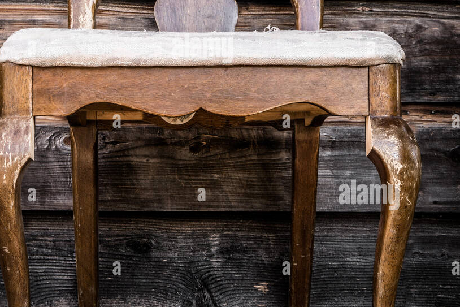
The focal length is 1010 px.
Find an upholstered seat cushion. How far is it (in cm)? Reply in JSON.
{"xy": [198, 47], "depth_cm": 128.3}
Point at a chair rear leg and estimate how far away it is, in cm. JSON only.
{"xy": [86, 221], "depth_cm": 156.0}
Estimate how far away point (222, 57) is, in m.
1.277
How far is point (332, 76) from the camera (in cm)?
128.9
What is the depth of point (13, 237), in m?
1.290
